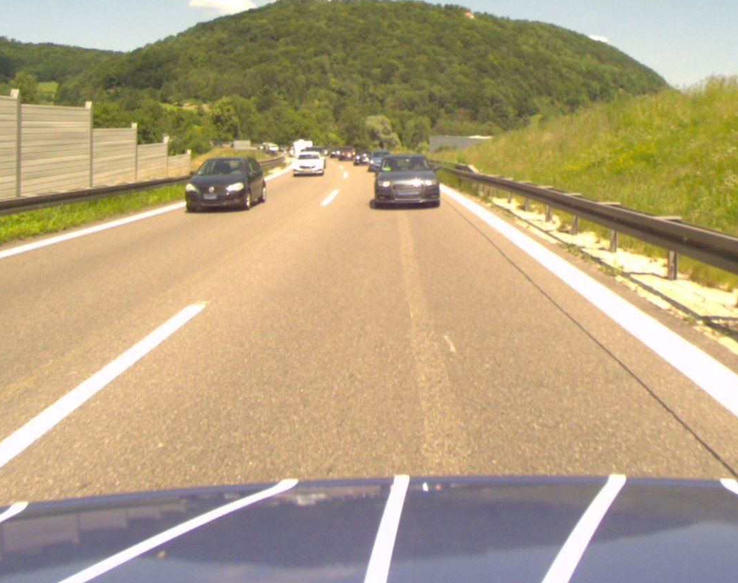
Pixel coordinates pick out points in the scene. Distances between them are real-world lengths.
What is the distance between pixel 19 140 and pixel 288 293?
11.9m

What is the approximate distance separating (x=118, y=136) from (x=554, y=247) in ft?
56.0

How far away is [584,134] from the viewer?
82.9 ft

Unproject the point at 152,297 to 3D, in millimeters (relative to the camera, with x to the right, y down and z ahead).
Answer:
(-2520, 15, 7861)

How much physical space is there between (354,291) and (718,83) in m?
18.7

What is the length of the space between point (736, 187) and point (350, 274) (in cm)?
789

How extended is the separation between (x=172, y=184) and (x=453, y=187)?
10218 mm

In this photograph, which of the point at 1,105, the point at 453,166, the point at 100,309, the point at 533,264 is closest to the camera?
the point at 100,309

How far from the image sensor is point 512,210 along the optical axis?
15.7m

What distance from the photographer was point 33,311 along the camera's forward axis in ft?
24.1

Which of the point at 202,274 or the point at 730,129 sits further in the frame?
the point at 730,129

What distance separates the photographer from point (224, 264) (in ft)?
32.2

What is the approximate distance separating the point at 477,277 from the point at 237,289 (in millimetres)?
2977

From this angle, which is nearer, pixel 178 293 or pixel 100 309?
pixel 100 309

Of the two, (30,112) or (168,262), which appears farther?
(30,112)

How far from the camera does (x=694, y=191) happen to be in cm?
1297

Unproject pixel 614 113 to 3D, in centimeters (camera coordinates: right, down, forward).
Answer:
(1029, -736, 2510)

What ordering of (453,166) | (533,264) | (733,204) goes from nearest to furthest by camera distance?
(533,264) < (733,204) < (453,166)

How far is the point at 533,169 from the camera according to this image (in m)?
25.0

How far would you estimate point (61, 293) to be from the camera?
8.24m

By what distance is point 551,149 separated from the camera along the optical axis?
2635 cm

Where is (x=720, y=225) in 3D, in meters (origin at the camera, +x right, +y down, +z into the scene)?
(5.66, -1.05, 9.91)

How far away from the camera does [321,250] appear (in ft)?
35.0
